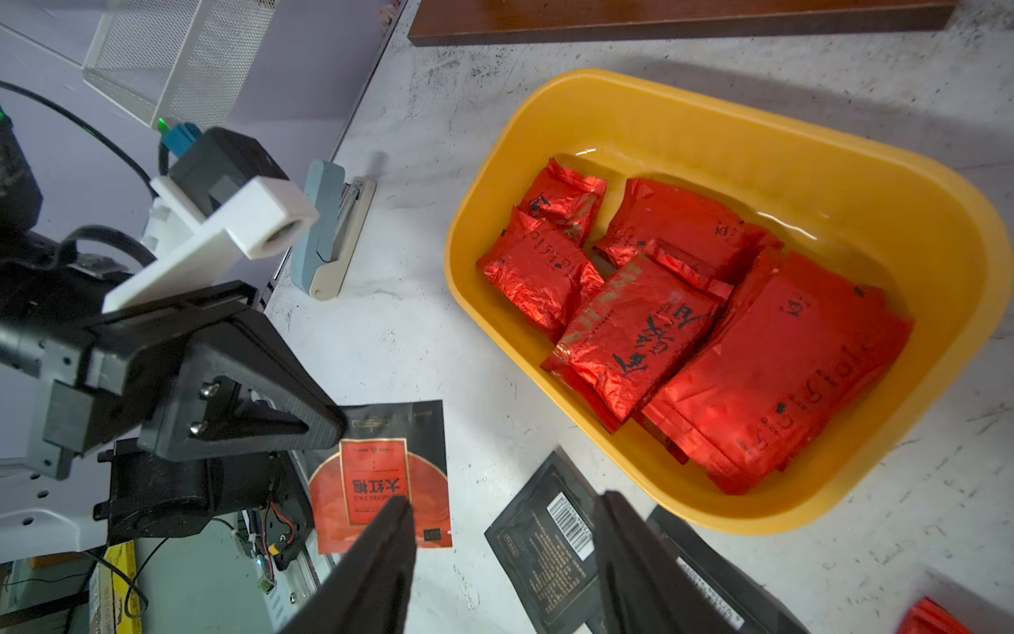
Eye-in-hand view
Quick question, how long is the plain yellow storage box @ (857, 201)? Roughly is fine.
About 24 cm, I think.
